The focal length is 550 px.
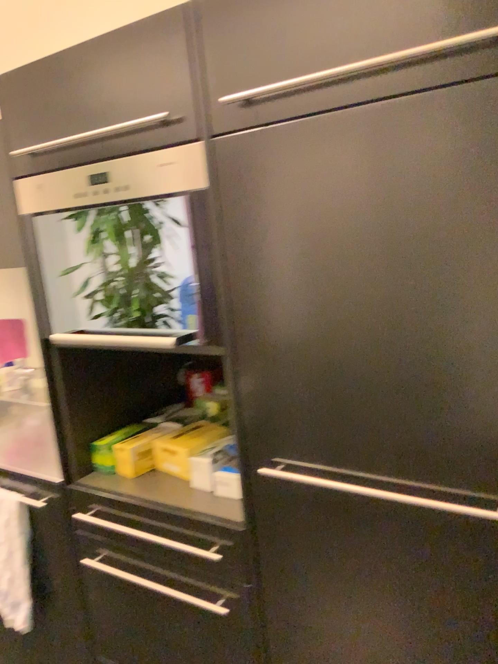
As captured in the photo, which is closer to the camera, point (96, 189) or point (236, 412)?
point (236, 412)

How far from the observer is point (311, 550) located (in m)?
1.06

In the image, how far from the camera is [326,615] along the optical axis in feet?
3.51

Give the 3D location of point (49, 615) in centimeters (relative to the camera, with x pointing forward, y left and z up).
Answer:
(165, 59, -87)

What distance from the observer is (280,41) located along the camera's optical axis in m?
0.87

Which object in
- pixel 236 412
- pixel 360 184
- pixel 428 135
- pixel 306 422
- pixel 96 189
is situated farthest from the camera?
pixel 96 189

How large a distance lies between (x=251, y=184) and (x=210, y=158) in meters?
0.10

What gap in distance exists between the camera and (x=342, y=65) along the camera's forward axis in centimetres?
82

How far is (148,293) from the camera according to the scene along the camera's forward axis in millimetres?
1153

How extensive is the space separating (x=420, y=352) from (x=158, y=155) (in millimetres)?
612

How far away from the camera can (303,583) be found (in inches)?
42.1

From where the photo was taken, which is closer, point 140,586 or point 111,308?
point 111,308

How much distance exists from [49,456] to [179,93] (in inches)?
45.4

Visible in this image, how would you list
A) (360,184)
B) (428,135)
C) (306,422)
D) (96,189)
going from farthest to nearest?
1. (96,189)
2. (306,422)
3. (360,184)
4. (428,135)

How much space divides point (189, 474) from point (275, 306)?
0.59m

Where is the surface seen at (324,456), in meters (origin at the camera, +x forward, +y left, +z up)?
(1.00, -0.14, -0.24)

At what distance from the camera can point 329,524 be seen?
101cm

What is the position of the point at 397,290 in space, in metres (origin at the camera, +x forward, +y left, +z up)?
(0.85, -0.23, 0.05)

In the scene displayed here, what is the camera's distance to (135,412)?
1577 mm

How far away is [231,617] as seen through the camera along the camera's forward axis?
122 centimetres

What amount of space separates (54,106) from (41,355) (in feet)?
4.24

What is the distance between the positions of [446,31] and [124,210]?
0.70 meters

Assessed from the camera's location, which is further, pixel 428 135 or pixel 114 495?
pixel 114 495
